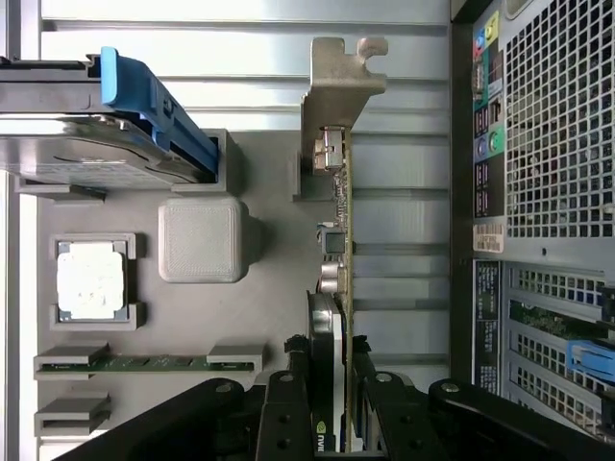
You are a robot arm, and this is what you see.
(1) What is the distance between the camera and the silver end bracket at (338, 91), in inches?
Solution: Approx. 4.6in
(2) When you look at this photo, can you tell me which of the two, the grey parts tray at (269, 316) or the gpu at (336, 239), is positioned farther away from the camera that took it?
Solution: The grey parts tray
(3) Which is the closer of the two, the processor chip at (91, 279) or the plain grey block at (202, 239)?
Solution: The plain grey block
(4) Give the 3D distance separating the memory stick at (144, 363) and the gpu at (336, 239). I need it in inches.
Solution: Approx. 6.8in
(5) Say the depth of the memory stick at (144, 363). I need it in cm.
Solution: Approx. 24.6cm
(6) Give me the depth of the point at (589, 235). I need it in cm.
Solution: Approx. 15.3cm
